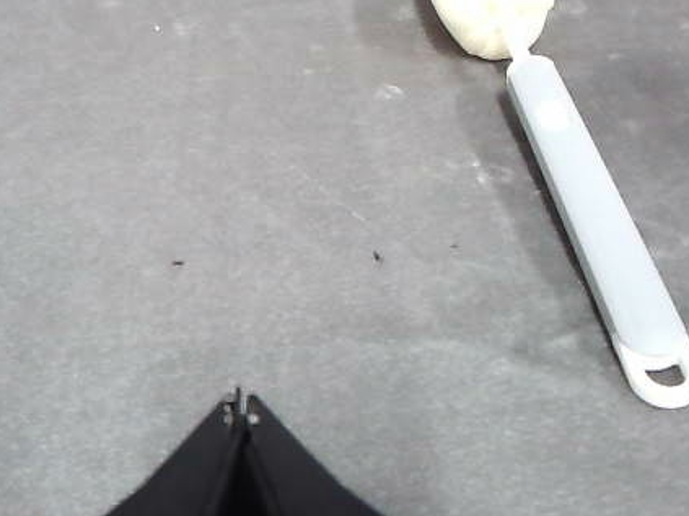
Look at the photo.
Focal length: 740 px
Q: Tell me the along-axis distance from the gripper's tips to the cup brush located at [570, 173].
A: 142 millimetres.
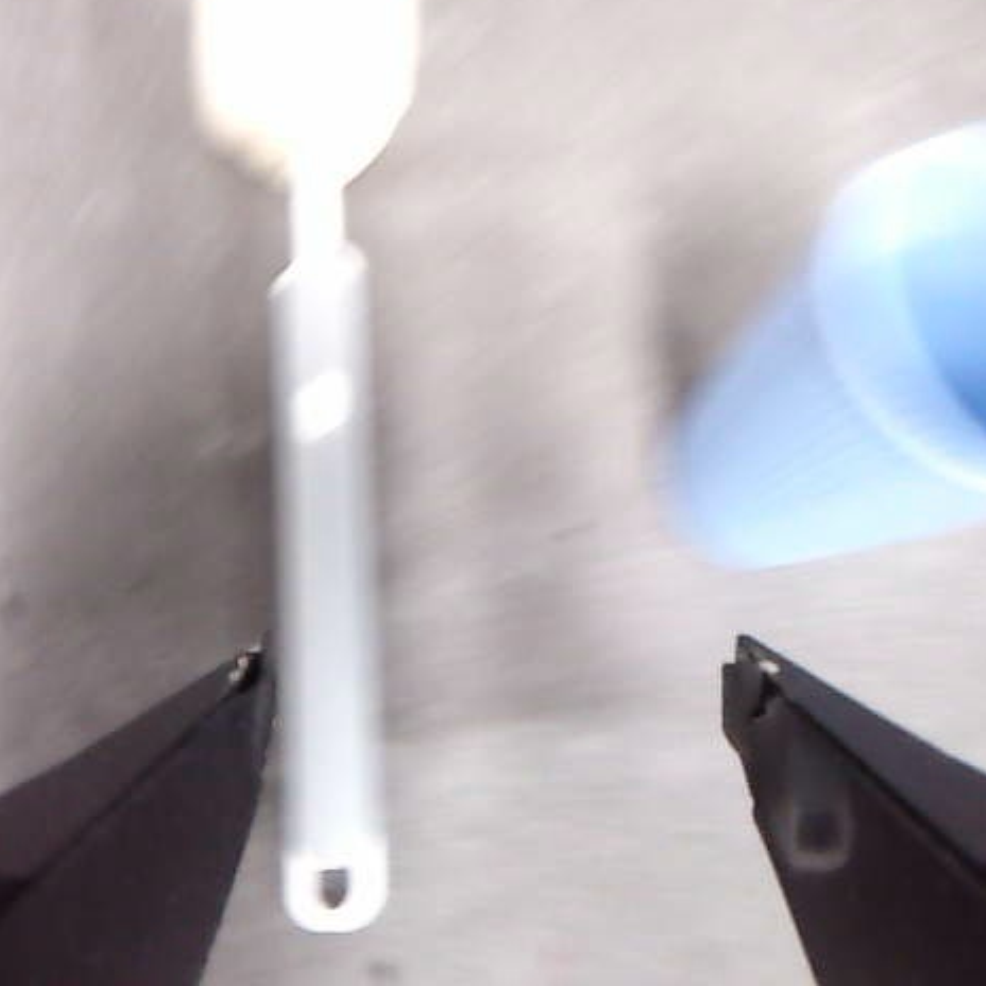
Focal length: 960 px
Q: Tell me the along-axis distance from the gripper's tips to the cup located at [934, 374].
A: 143 millimetres.
